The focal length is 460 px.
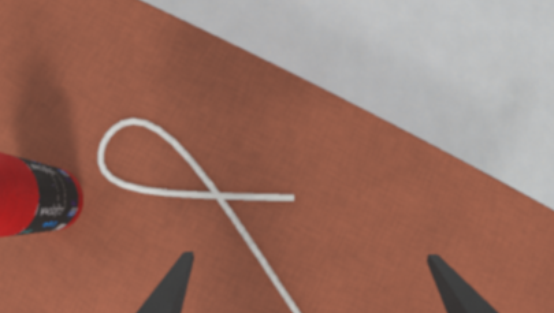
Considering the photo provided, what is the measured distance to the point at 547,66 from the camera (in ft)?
4.804

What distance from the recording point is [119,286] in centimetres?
37.2

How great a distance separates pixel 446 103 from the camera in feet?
4.573

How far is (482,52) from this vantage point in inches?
56.38

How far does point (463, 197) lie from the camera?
417 mm

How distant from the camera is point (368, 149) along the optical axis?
41.1 cm

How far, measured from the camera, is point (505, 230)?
1.376 feet

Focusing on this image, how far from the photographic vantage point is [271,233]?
0.392 metres
